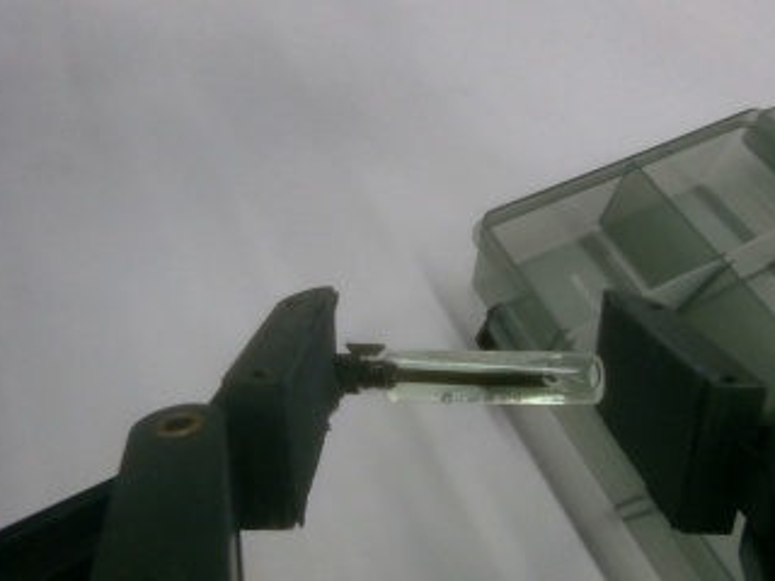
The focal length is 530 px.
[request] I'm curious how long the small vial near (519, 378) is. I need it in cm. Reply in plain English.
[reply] The physical length of the small vial near (519, 378) comes to roughly 4.2 cm.
